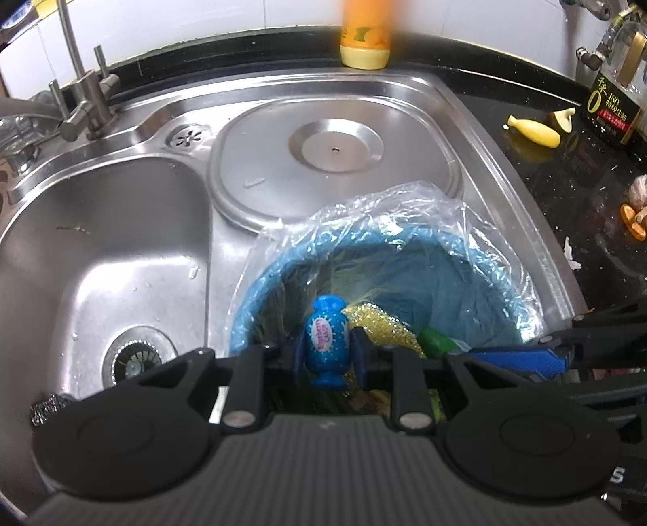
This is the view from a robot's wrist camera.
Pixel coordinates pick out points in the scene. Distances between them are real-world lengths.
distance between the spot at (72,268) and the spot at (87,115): 0.202 metres
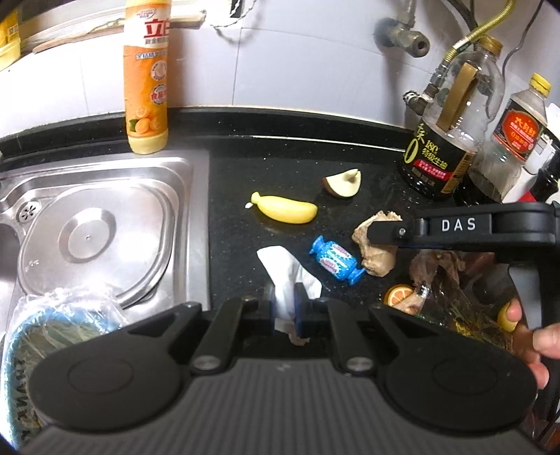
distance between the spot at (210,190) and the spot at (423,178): 0.292 metres
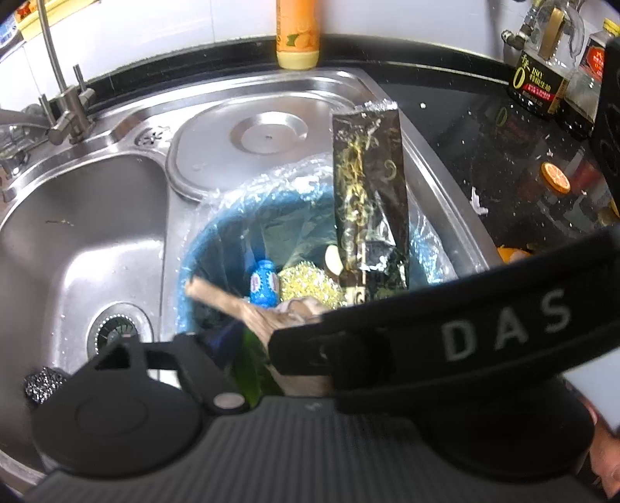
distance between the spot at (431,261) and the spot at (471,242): 0.035 metres
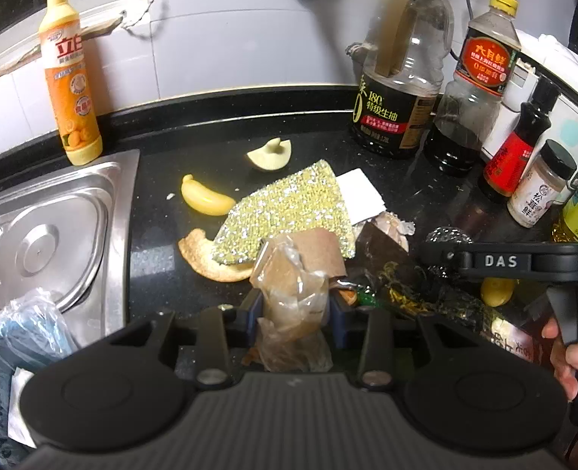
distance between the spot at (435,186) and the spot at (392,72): 0.150 metres
